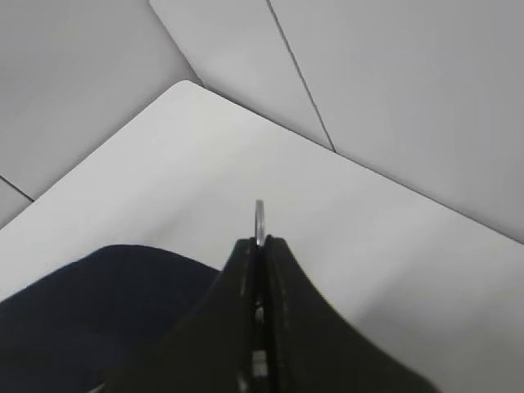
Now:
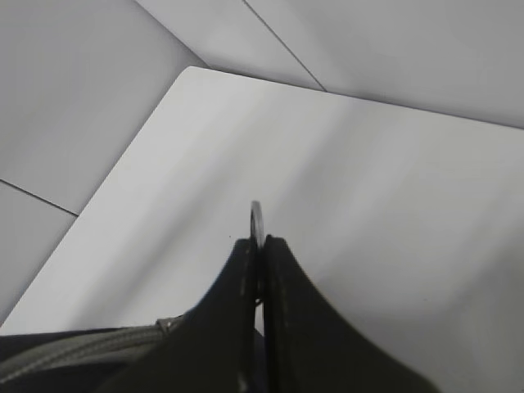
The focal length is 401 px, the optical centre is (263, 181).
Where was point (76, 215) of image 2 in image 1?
[31, 200]
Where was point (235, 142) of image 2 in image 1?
[235, 173]
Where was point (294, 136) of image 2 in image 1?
[301, 186]
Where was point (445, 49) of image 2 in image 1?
[479, 168]
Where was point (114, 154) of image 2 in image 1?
[84, 146]
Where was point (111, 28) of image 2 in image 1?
[116, 23]
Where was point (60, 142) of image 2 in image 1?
[32, 123]
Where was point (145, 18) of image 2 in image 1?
[152, 22]
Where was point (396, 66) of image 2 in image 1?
[423, 161]
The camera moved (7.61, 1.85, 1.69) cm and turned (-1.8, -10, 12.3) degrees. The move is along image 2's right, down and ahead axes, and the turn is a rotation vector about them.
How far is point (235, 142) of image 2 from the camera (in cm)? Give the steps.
Same point in image 1: (235, 173)
Lens distortion: small
Corrected for the turn = (235, 173) rotated by (1.8, 10, -12.3) degrees = (302, 159)
Disparity in x = 302 - 235 = 67 px
Pixels from centre = 302 - 263 = 39 px
Depth = (focal length · move right - pixels from centre · move ahead) / disparity = (401 · 7.61 - 39 · 1.69) / 67 = (3051.61 - 65.91) / 67 = 2985.7 / 67 = 44.6 cm
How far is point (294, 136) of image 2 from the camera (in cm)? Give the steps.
Same point in image 1: (301, 186)
Lens distortion: small
Corrected for the turn = (301, 186) rotated by (1.8, 10, -12.3) degrees = (372, 157)
Disparity in x = 372 - 294 = 78 px
Pixels from centre = 372 - 263 = 109 px
Depth = (focal length · move right - pixels from centre · move ahead) / disparity = (401 · 7.61 - 109 · 1.69) / 78 = (3051.61 - 184.21) / 78 = 2867.4 / 78 = 36.8 cm
